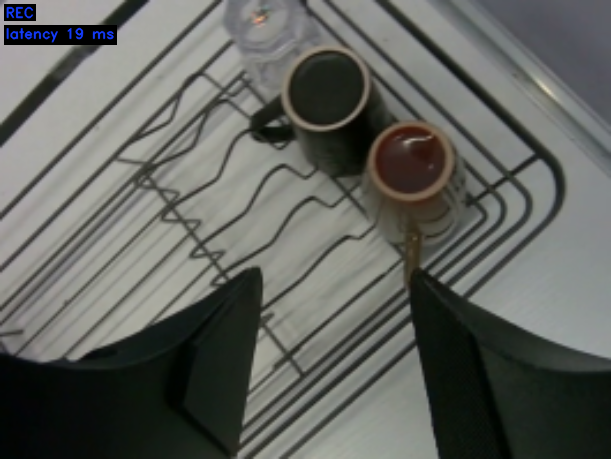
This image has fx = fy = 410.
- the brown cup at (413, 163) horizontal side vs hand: Right
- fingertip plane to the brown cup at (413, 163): 69 mm
